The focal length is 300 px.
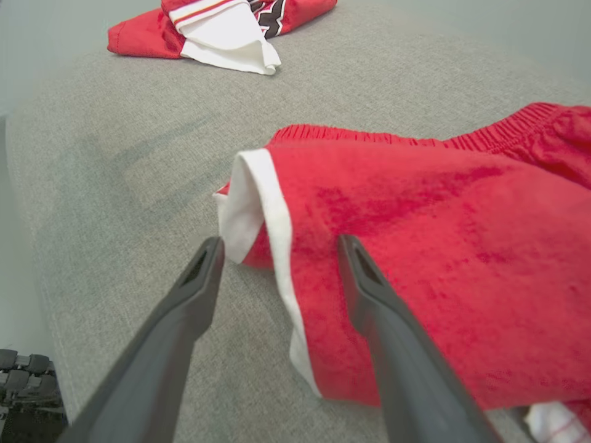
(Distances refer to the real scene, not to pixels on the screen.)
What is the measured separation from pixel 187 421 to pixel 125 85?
0.291 m

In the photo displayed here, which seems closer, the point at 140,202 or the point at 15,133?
the point at 140,202

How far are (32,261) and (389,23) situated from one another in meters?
0.413

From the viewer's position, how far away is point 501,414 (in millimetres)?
123

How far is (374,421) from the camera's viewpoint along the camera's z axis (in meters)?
0.123

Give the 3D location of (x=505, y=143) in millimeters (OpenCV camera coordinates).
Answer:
(116, -43, 176)

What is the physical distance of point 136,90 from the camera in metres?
0.270

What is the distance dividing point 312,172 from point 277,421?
10.2 centimetres

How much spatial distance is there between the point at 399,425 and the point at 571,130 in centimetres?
17.8

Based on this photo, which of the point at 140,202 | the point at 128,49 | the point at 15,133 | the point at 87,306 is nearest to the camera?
the point at 87,306

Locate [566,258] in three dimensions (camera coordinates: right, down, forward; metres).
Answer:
(0.091, 0.013, 0.108)

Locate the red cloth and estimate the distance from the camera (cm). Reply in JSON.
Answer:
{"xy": [459, 245], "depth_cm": 12.2}

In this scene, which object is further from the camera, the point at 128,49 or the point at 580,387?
the point at 128,49

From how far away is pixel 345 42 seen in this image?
310 mm

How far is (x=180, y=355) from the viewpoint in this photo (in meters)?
0.071

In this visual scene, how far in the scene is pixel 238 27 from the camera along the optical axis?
0.296 m

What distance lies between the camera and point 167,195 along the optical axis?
0.195 m

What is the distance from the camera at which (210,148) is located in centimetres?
21.7
